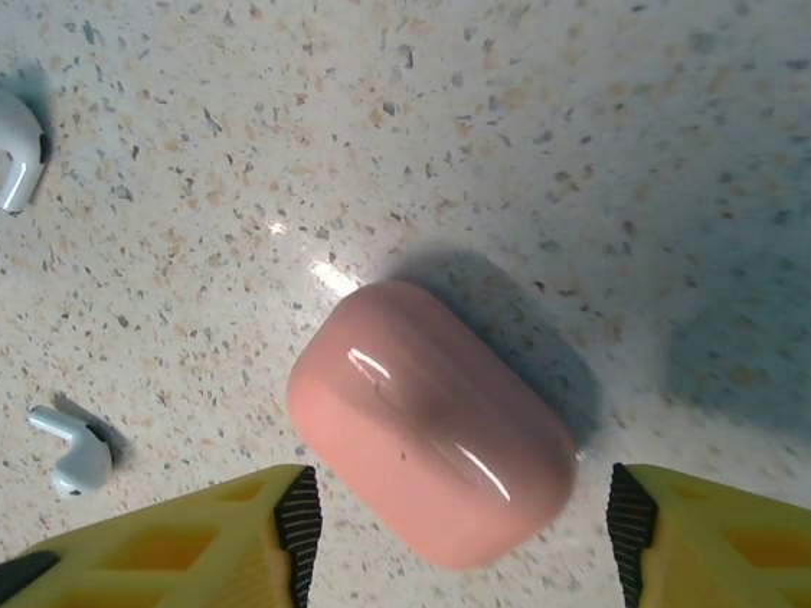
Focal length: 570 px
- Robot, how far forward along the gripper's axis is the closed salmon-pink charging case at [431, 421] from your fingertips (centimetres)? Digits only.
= 1.4
